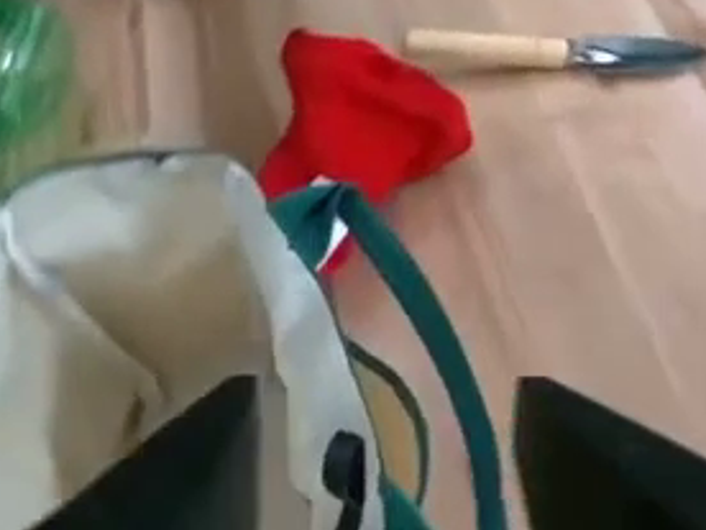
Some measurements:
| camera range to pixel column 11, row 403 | 27.1 cm |
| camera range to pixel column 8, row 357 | 26.4 cm |
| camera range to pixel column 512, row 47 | 48.6 cm |
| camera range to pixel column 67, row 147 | 50.1 cm |
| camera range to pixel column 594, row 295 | 40.3 cm |
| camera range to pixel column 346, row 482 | 20.3 cm |
